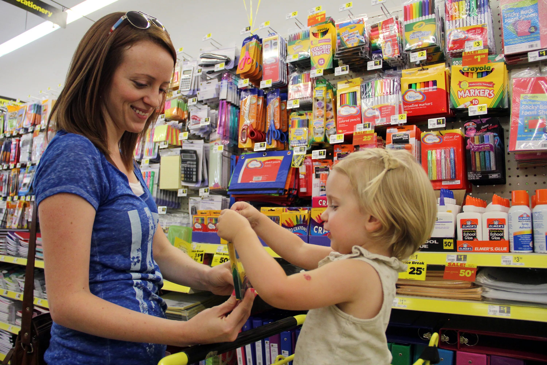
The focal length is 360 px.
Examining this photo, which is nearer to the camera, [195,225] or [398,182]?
[398,182]

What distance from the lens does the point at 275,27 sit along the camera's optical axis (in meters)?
4.00

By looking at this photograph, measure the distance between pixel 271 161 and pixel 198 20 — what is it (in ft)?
9.51

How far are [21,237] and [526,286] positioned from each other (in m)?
3.84

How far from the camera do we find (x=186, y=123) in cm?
340

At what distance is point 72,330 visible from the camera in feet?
2.74

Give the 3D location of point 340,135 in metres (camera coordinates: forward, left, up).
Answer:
(2.35, -0.44, 0.30)

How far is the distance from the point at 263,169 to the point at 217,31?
2.66 m

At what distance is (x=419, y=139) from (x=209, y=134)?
70.9 inches

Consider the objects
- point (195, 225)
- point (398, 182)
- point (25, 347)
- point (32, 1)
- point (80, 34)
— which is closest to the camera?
point (398, 182)

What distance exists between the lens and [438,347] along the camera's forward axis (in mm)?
1672

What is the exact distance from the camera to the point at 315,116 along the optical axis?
2504 mm

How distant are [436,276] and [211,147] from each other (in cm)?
197

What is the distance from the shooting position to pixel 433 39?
2.15 meters

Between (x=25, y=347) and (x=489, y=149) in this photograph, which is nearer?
(x=25, y=347)

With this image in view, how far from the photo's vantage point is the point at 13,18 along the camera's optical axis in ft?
17.4

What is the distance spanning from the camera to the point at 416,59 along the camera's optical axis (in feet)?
7.21

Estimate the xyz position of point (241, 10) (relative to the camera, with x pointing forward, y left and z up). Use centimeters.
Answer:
(423, 37, 200)

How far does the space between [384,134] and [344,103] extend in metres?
0.34

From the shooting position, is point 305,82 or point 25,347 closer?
point 25,347

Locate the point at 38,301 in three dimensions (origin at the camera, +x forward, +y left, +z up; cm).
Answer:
(310, 200, -101)

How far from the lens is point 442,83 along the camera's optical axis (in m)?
2.11

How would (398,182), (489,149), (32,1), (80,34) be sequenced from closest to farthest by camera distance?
1. (398,182)
2. (489,149)
3. (32,1)
4. (80,34)
